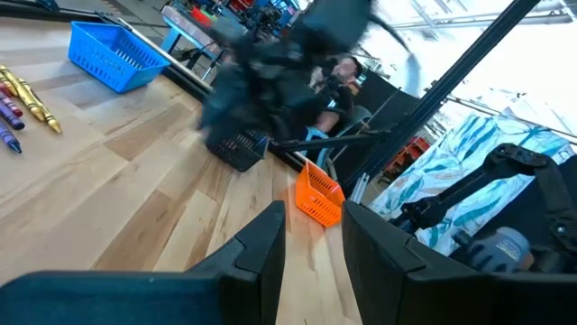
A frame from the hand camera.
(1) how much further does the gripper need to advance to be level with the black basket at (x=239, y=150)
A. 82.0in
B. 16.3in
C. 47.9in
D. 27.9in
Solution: B
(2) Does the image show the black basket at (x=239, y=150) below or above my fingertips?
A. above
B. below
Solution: A
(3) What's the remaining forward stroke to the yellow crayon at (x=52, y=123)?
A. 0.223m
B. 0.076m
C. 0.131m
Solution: A
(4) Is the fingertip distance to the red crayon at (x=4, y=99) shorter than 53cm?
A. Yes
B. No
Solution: A
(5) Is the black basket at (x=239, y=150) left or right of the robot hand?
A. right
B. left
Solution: B
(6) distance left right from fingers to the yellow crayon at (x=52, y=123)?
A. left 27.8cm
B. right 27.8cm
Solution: A
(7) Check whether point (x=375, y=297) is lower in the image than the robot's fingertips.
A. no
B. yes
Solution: B
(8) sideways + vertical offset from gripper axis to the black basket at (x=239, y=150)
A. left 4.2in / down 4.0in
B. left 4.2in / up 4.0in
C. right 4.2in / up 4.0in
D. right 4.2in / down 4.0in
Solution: A
